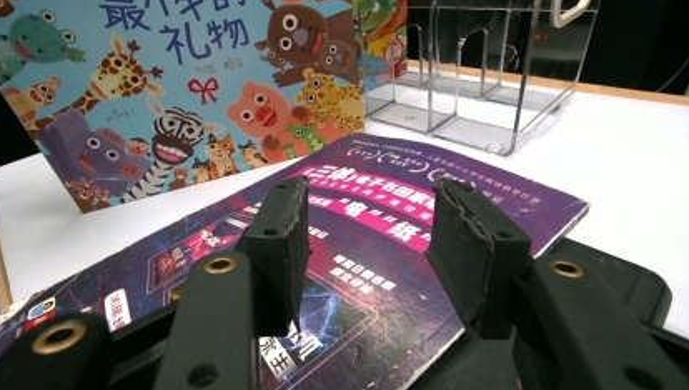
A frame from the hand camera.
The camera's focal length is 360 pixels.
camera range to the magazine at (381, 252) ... 0.17 metres
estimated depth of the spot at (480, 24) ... 0.34 metres
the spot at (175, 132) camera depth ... 0.30 metres
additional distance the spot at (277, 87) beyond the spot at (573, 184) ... 0.04 metres
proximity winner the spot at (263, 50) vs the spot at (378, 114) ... the spot at (263, 50)
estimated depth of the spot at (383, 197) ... 0.20 metres
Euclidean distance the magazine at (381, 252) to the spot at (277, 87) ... 0.19 metres
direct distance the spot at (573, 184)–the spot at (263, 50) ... 0.26 metres
